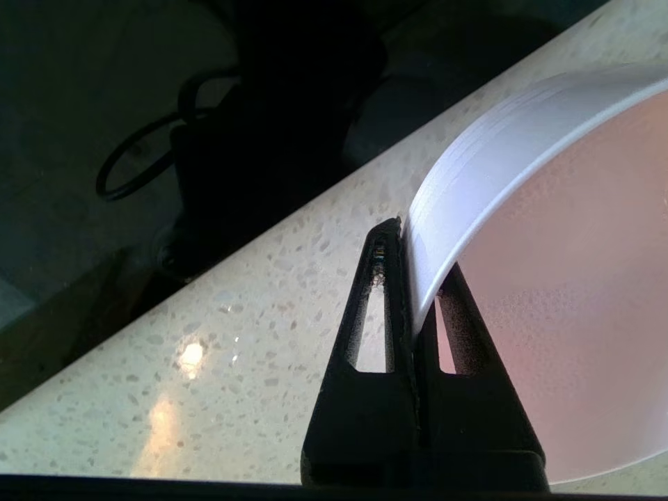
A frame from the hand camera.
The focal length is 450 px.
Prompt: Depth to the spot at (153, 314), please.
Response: Its depth is about 14.6 cm.

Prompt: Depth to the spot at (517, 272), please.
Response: Its depth is about 15.8 cm.

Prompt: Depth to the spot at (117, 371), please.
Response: Its depth is about 15.4 cm.

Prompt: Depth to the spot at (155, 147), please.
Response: Its depth is about 12.1 cm.

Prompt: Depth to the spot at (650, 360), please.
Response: Its depth is about 15.9 cm.

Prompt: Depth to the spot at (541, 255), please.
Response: Its depth is about 15.7 cm.

